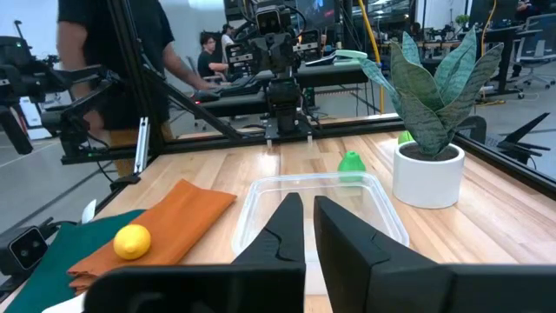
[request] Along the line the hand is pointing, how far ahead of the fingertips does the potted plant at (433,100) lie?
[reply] 26.6cm from the fingertips.
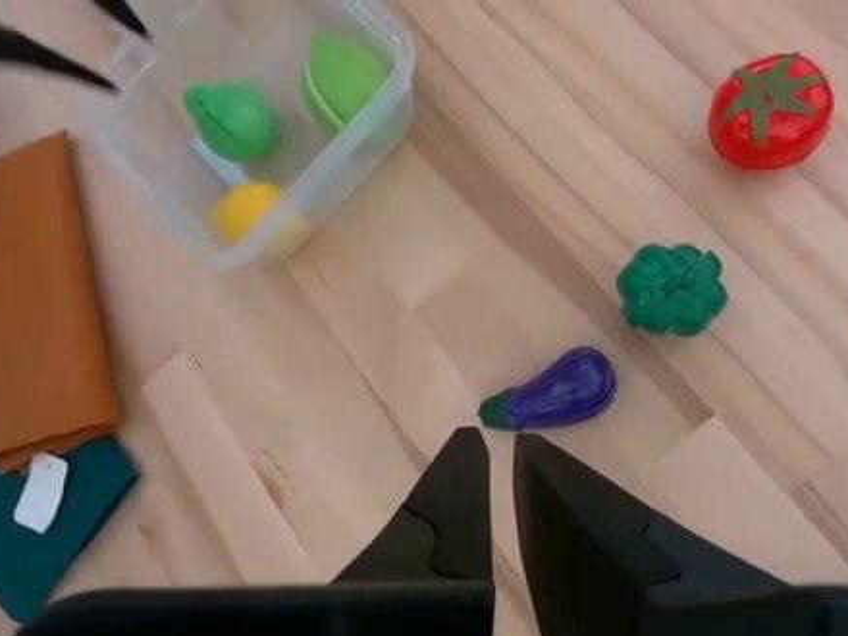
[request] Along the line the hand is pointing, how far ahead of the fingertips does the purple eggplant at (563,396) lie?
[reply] 19.3cm from the fingertips.
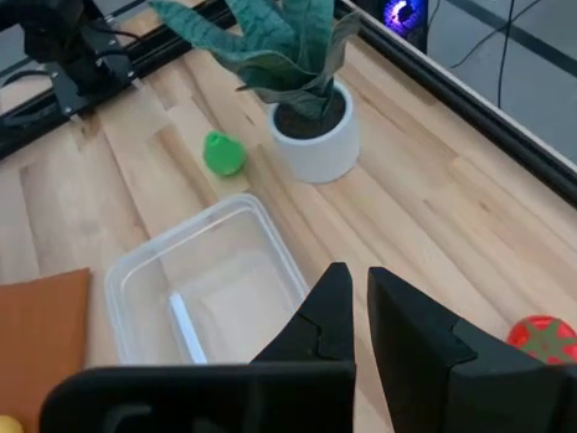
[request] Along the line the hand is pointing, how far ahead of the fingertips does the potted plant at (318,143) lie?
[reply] 31.5cm from the fingertips.
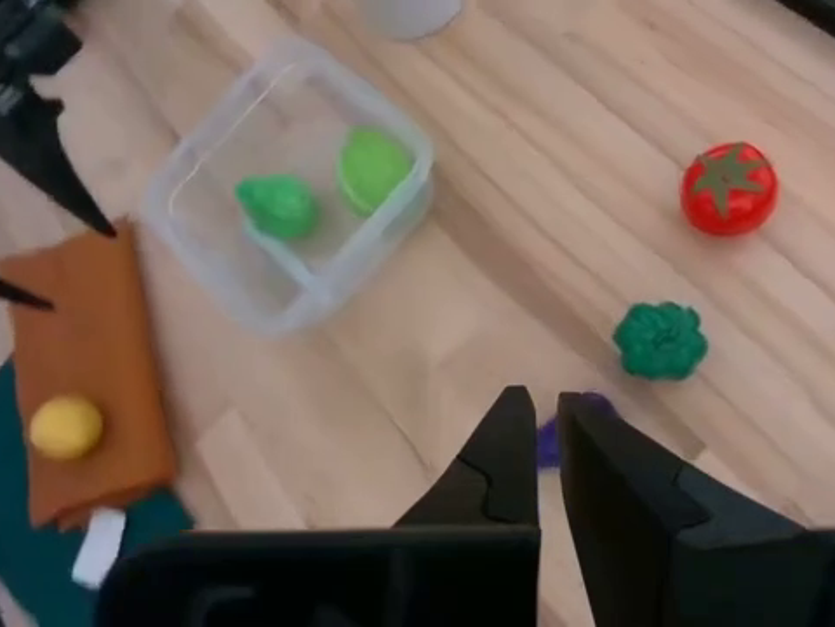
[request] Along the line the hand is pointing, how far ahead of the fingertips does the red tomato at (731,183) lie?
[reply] 23.0cm from the fingertips.
